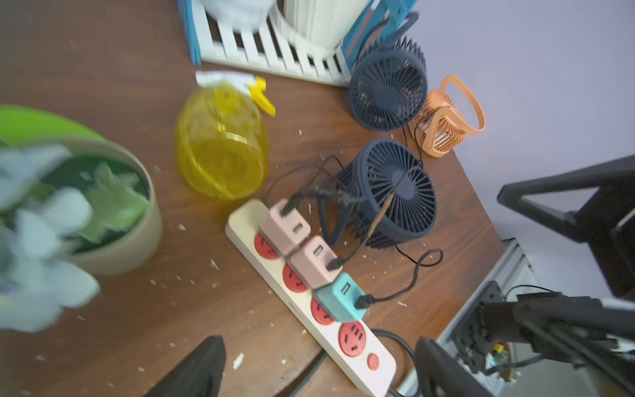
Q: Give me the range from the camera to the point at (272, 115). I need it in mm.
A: 328mm
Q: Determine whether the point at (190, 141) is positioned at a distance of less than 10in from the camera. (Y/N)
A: Y
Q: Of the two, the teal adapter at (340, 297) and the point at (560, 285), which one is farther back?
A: The point at (560, 285)
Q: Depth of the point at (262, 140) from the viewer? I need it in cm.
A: 22.9cm
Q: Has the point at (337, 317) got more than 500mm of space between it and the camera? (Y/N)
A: N
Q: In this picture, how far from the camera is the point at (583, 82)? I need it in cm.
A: 42.0cm
